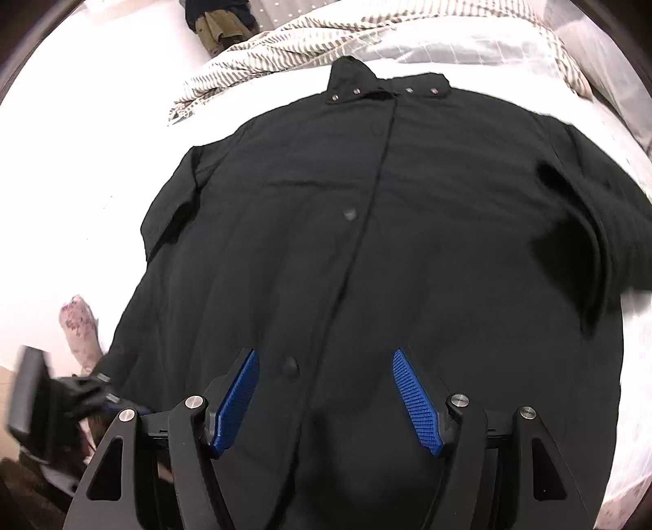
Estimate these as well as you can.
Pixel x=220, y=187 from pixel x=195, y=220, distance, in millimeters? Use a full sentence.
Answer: The direct distance between pixel x=220, y=187 and pixel x=195, y=220 works out to 64 mm.
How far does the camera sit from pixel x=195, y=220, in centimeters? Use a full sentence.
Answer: Seen from the camera, pixel x=195, y=220 lies at a depth of 31.9 cm.
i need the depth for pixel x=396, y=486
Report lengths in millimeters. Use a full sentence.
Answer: Relative to the camera, pixel x=396, y=486 sits at a depth of 127 mm.
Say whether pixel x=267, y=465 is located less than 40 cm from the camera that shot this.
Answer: Yes
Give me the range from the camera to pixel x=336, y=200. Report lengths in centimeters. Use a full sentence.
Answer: The distance from the camera to pixel x=336, y=200 is 25.2 cm.
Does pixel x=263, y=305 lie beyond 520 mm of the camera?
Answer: No
